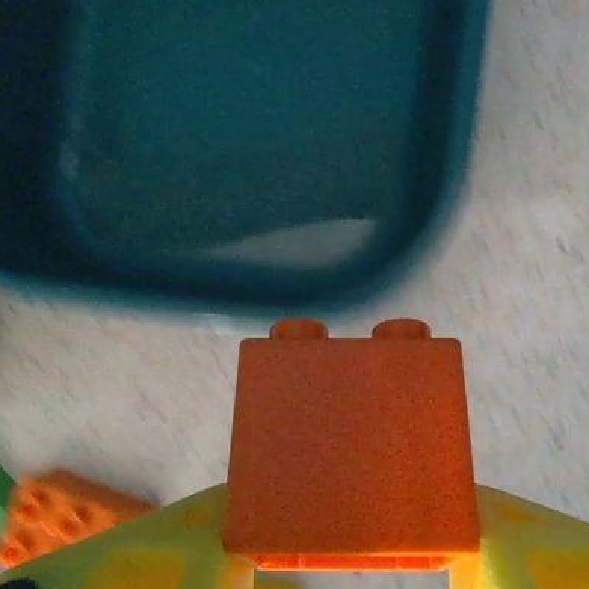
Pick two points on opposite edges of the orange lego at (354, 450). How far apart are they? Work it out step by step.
Physical span ≈ 3.2 cm
Edge pixels: (231, 440), (471, 461)
Span in the image = √((471 - 231)² + (461 - 440)²) = 241 px
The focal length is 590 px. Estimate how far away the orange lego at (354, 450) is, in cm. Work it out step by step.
Depth = focal length × physical span / span in the image = 590 × 3.2 / 241 = 7.8 cm
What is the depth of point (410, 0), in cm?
22.3
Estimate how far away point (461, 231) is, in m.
0.222
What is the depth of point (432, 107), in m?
0.207
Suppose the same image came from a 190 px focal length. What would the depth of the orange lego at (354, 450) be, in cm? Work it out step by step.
Depth = focal length × physical span / span in the image = 190 × 3.2 / 241 = 2.5 cm
